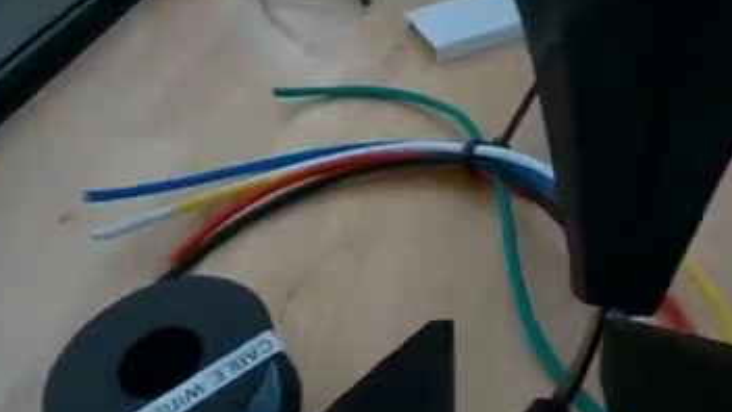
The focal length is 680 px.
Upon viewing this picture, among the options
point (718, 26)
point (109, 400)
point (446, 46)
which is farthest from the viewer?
point (446, 46)

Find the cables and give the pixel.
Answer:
(325, 169)

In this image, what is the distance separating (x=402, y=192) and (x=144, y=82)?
0.20 meters

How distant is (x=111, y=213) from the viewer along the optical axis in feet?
1.07

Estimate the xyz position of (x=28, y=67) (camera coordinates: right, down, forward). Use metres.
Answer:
(-0.192, -0.079, 0.427)

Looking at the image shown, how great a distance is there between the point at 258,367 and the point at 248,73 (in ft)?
0.78

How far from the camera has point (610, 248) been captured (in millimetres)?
87

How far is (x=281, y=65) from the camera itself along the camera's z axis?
1.321 ft

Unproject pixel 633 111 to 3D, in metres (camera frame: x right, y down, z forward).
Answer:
(0.033, -0.012, 0.080)

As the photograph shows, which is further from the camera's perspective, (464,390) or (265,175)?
(265,175)

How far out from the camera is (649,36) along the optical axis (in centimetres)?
7.7

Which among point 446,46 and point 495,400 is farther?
point 446,46

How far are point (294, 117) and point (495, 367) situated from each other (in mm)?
187

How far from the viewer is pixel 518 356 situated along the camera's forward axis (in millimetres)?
222

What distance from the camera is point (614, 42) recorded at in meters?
0.08

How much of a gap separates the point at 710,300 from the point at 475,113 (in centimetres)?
15.2

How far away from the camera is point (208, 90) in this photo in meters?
0.40

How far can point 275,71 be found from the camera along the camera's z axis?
1.306 feet
